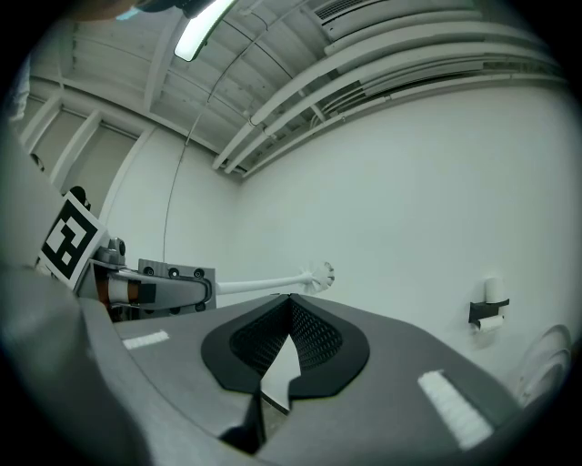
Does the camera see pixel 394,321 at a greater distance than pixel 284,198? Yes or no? no
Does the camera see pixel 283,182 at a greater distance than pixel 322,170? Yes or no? yes
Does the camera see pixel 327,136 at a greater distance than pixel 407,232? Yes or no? yes
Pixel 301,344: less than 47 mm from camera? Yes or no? no
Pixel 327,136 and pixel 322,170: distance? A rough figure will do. 375 mm
